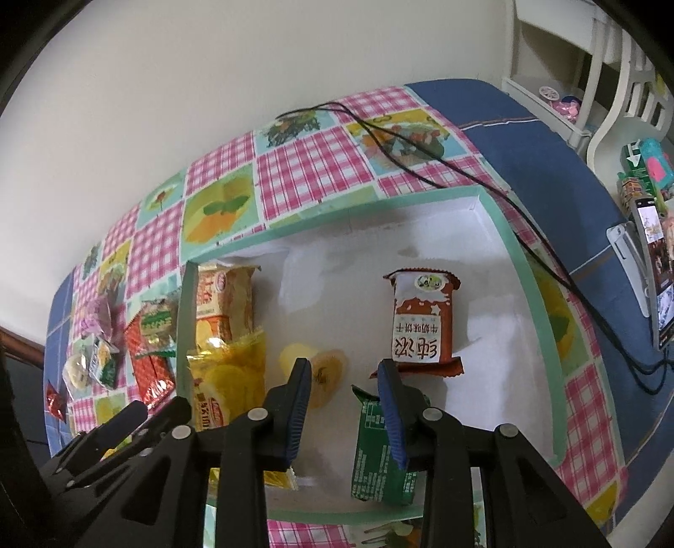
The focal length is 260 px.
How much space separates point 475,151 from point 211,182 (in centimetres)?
34.6

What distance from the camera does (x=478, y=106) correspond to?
0.270 metres

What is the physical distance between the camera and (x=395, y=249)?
0.211 meters

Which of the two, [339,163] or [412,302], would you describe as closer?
[412,302]

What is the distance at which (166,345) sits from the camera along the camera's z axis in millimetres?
219

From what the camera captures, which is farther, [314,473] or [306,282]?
[306,282]

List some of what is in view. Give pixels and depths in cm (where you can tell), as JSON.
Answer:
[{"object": "black cable", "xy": [423, 151]}, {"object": "yellow bread pack", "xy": [228, 380], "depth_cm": 14.4}, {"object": "green pack", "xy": [379, 455], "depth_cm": 13.6}, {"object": "brown biscuit pack", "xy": [421, 321], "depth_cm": 16.2}, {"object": "stand", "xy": [629, 269]}]

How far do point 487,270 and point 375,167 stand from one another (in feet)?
0.508

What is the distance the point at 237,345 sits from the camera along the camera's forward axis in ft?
0.518

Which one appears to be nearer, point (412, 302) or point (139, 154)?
point (412, 302)

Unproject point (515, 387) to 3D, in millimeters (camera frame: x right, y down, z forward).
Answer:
(128, 67, 151)

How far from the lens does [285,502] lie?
0.155 m

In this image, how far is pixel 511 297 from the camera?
0.174m

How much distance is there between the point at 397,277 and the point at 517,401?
0.131 meters

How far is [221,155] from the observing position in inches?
12.86

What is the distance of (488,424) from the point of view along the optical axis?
0.148 metres

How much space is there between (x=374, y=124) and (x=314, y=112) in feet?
0.346

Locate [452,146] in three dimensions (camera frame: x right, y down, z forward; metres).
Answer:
(0.127, -0.172, 0.242)
